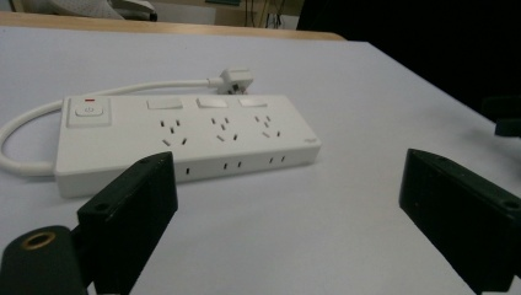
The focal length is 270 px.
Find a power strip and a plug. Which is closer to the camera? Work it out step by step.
Power strip: pixel (229, 134), depth ≈ 23.4 cm
Plug: pixel (236, 76), depth ≈ 29.6 cm
Comparison: 23.4 < 29.6
Closer to the camera: power strip
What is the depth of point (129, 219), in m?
0.07
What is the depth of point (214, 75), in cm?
34.9
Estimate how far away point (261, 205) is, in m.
0.22
